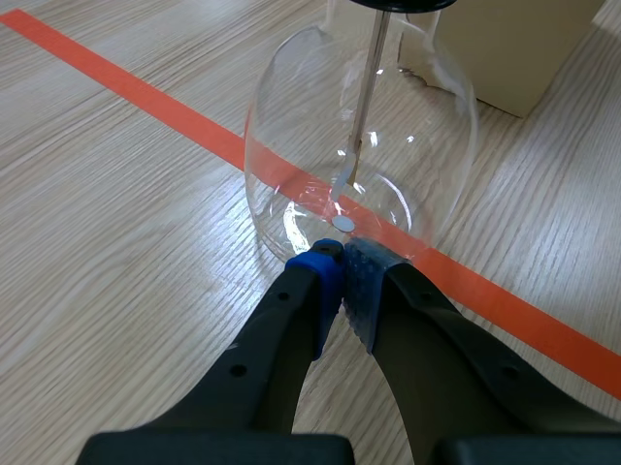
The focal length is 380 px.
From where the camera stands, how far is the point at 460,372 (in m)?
0.072

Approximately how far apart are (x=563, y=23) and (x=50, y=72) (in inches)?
12.61

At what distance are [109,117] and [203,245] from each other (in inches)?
4.59

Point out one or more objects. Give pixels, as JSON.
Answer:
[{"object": "flask", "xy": [359, 165]}]

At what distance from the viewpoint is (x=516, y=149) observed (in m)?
0.240

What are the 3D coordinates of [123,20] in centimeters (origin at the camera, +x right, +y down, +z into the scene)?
(-14.8, -17.2, 29.5)

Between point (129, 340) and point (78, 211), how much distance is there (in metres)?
0.080

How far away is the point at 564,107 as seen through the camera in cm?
26.6

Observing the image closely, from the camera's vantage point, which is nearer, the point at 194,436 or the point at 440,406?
the point at 194,436

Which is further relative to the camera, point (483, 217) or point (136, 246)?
point (483, 217)

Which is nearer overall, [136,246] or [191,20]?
[136,246]

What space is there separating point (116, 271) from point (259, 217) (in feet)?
0.236

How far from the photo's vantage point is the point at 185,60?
27.1cm

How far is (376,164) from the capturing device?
0.207 metres

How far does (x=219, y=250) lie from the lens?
0.618ft

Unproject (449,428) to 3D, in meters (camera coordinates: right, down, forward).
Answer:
(0.027, 0.038, 0.076)

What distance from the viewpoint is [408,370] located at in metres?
0.093

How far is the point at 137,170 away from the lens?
213mm
